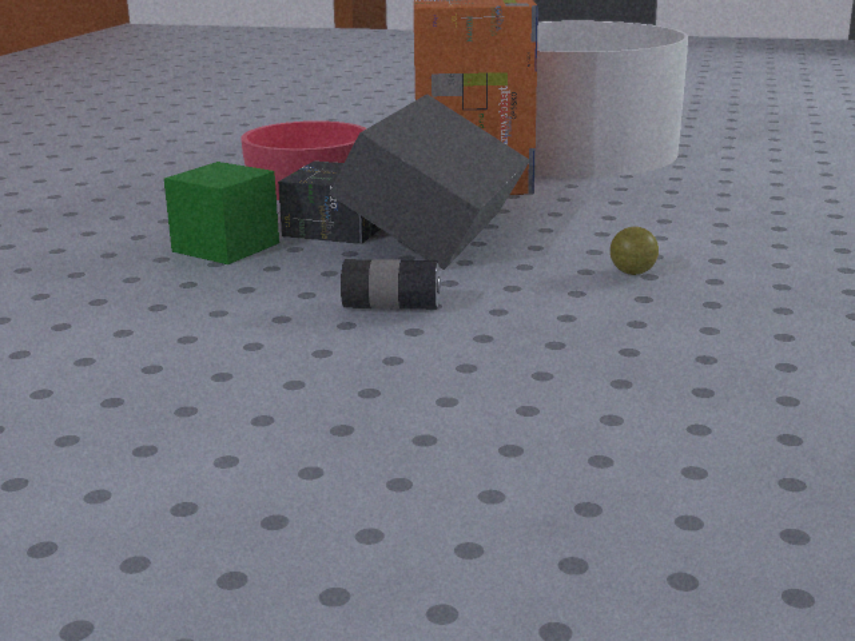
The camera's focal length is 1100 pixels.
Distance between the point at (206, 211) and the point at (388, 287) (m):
0.144
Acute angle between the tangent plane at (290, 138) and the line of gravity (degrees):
4
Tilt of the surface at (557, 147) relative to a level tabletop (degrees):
89
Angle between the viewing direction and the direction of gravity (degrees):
68
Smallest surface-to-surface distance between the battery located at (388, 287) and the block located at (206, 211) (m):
0.095
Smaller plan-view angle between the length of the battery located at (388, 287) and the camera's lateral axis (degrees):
5
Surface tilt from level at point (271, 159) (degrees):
88
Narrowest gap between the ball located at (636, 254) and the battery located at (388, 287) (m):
0.104
